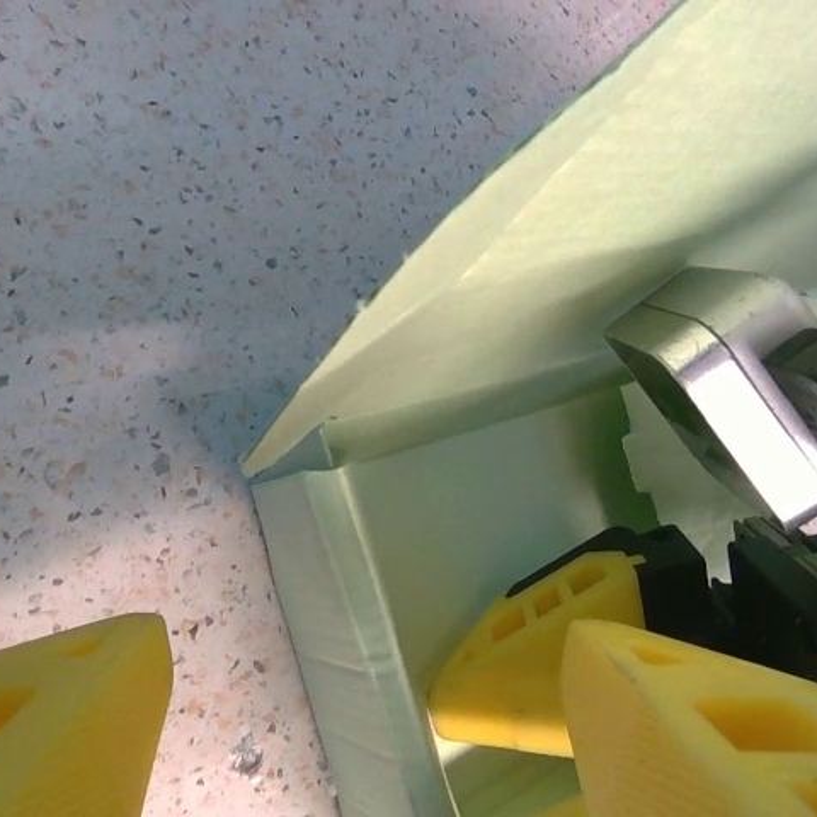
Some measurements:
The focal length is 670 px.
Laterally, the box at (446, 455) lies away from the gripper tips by 0.9 in to the right.
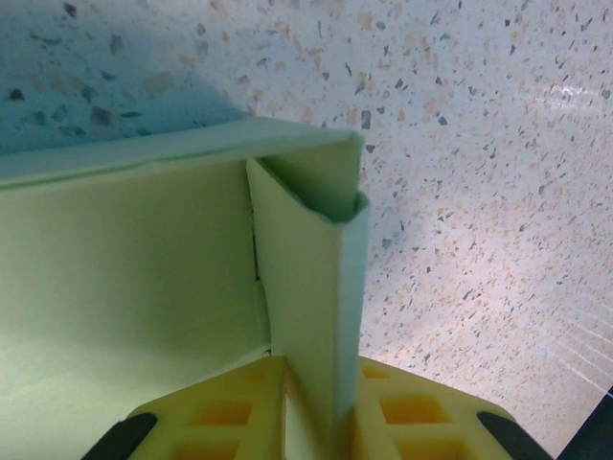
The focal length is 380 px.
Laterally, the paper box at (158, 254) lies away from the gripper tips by 1.3 in to the left.
